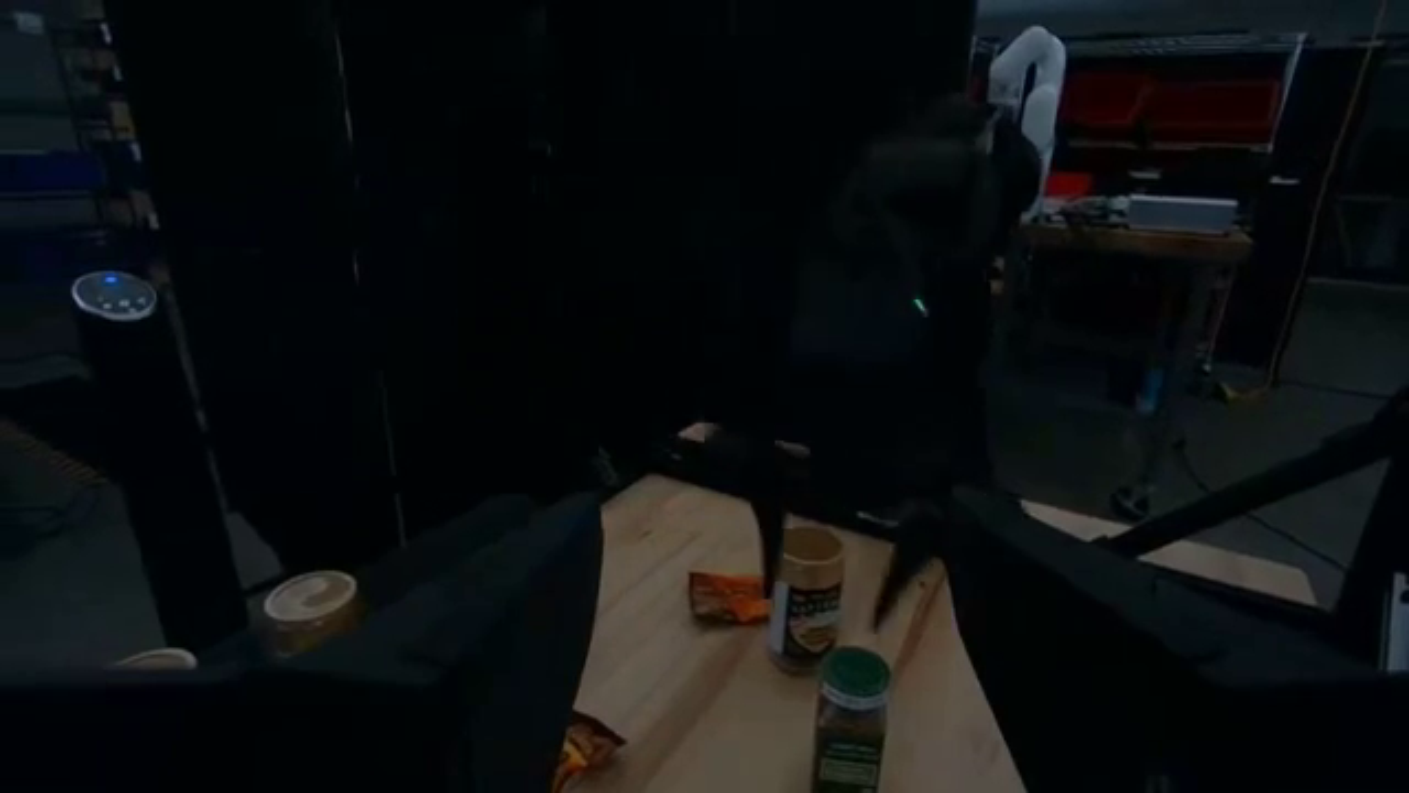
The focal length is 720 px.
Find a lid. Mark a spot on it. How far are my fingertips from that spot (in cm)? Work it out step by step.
Where the fingertips would meet: at (775, 527), depth ≈ 11.0 cm
Lid: at (853, 668), depth ≈ 45.2 cm
Forward = object depth - fingertip depth = 45.2 - 11.0 = 34.2 cm
Right of the fingertips ≈ 8.1 cm
Down from the fingertips ≈ 15.0 cm
Straight-line distance = sqrt(forward^2 + right^2 + down^2) = sqrt(34.2^2 + 8.1^2 + 15.0^2) = 38.2 cm
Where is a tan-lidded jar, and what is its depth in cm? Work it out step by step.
Position in the image: (804, 617)
Edges: (799, 670), (814, 527)
Size in pixels = sqrt((814 - 799)^2 + (670 - 527)^2) = 144 px
True size ≈ 11.9 cm
Depth = focal length * true size / size in pixels = 720 * 11.9 / 144 = 59.5 cm
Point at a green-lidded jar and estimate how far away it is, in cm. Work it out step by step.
Position in the image: (848, 745)
Edges: (816, 717), (884, 725)
Size in pixels = sqrt((884 - 816)^2 + (725 - 717)^2) = 68 px
True size ≈ 4.2 cm
Depth = focal length * true size / size in pixels = 720 * 4.2 / 68 = 44.5 cm
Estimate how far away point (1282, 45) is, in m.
3.079
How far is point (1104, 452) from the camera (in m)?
2.660
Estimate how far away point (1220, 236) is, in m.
2.011
